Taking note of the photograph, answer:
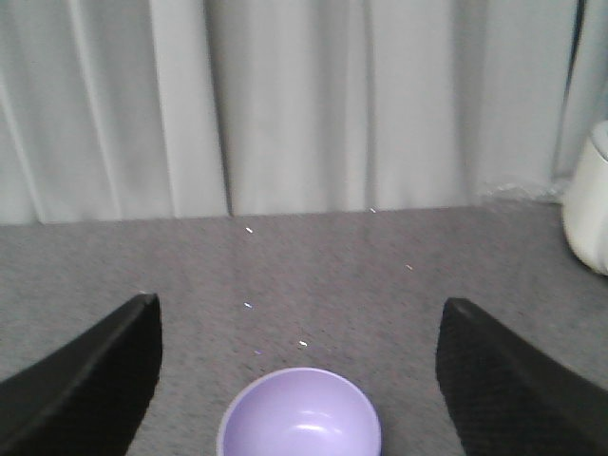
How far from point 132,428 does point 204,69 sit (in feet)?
2.136

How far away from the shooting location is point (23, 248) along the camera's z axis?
74.7 cm

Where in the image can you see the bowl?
[301,413]

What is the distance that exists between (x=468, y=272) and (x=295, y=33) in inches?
16.50

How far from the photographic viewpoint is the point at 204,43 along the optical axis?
67.6 centimetres

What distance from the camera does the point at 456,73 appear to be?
2.340 ft

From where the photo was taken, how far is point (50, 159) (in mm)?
765

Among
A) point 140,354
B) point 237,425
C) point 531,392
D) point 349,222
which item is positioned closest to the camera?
point 531,392

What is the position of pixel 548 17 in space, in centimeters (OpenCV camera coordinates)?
(35.1, -28.0, 68.5)

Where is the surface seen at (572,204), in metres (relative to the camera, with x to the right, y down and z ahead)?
(0.375, -0.012, 0.668)

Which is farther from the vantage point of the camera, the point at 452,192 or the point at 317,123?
the point at 452,192

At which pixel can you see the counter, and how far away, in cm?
(313, 267), 68.2 cm

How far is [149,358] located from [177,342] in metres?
0.486

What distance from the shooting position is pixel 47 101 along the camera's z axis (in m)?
0.723

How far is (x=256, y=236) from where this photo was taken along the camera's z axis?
75.7 cm

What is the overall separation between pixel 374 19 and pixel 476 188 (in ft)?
1.110

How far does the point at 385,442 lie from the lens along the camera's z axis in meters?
0.449

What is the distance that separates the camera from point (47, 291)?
0.655 meters

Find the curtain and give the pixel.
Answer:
[286, 95]

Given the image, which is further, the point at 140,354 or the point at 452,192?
the point at 452,192
